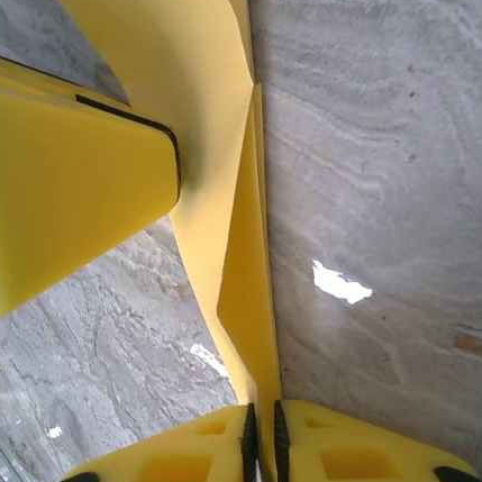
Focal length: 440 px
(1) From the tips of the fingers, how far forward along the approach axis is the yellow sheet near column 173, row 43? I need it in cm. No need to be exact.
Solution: Roughly 3 cm.
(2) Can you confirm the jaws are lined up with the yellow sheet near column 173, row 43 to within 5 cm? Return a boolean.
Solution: False
